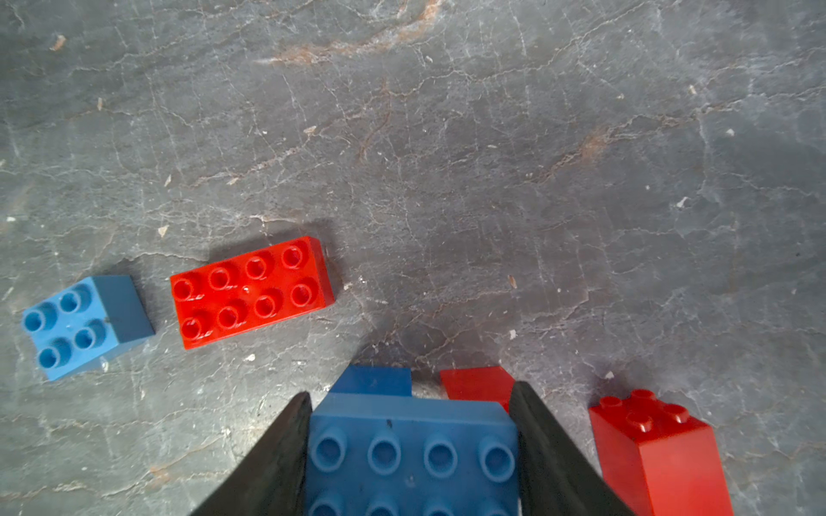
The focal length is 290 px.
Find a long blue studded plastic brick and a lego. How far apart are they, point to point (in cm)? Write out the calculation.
Long blue studded plastic brick: at (402, 456), depth ≈ 7.9 cm
Lego: at (90, 323), depth ≈ 12.6 cm
Difference across the image ≈ 13.9 cm
Depth difference = 12.6 − 7.9 = 4.7 cm
Straight-line distance = √(difference across the image² + depth difference²) = √(13.9² + 4.7²) = 14.7 cm
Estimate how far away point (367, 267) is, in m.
0.149
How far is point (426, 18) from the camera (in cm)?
15.9
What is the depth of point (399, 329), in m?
0.148
